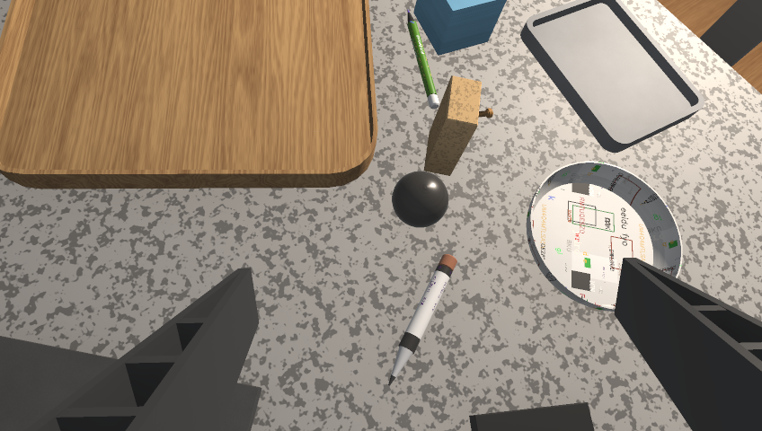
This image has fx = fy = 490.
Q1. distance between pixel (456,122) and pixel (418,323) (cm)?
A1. 13.2cm

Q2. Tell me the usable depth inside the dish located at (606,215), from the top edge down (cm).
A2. 2.1cm

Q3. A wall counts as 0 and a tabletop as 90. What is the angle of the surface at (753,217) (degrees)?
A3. 90°

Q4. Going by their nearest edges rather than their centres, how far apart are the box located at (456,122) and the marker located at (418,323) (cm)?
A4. 6.6cm

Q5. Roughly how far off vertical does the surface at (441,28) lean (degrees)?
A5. 1°

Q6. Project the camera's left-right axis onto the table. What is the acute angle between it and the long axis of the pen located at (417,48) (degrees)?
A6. 79°

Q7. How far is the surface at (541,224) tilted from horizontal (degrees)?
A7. 0°

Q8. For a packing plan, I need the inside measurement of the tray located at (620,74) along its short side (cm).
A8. 9.4cm

